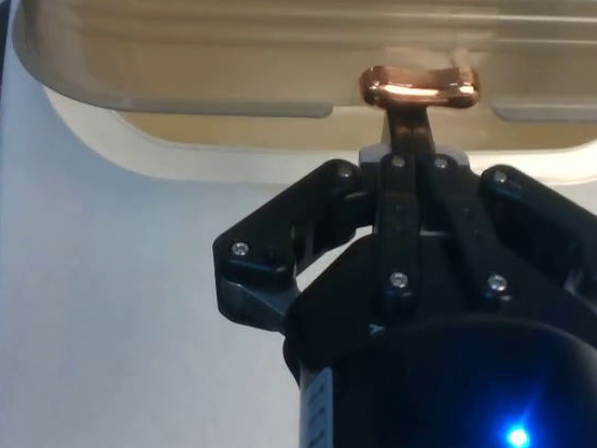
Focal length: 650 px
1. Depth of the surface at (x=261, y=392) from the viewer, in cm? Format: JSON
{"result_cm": 55.3}
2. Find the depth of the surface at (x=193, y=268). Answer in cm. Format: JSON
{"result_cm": 52.3}
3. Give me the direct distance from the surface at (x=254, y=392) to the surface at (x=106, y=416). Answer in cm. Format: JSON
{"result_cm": 12.7}
